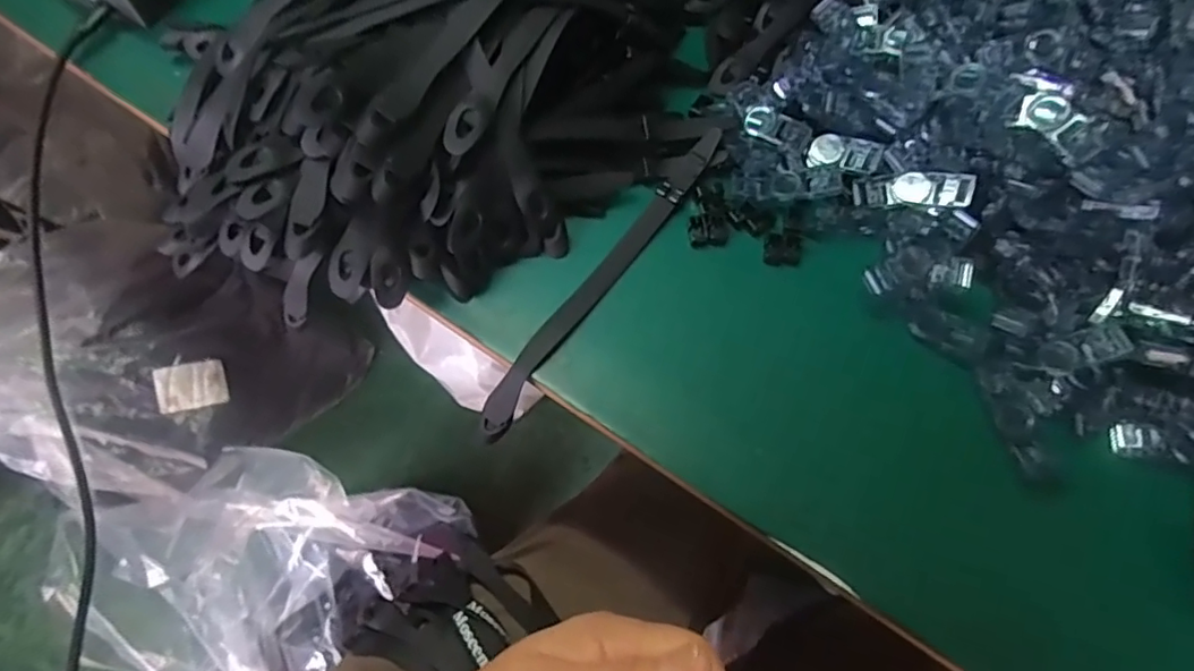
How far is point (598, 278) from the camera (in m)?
0.351
